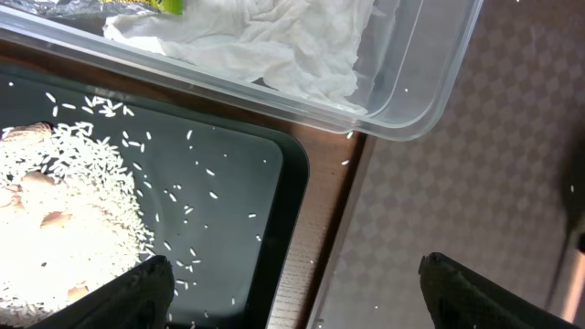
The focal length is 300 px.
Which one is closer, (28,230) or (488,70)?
(28,230)

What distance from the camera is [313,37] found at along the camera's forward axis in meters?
0.198

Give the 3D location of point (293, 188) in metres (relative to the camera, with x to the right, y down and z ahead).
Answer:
(-0.001, 0.017, 0.223)

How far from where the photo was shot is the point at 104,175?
198 mm

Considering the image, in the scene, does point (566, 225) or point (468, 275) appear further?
point (566, 225)

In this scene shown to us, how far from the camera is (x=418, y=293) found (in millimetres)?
270

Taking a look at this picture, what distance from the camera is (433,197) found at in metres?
0.254

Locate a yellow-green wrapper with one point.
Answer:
(153,2)

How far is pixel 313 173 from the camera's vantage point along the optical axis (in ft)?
0.758

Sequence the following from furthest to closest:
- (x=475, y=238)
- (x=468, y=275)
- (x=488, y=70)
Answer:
(x=475, y=238), (x=488, y=70), (x=468, y=275)

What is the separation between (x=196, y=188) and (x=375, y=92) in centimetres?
14.7

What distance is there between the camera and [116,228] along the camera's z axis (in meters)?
0.206

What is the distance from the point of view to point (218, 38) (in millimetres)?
182

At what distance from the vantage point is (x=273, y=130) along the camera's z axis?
21.4 centimetres

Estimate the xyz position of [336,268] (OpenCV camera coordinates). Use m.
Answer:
(0.035, 0.086, 0.248)

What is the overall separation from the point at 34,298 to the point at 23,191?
7.6 cm

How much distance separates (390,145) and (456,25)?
0.397 ft

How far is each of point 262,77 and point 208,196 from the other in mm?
93
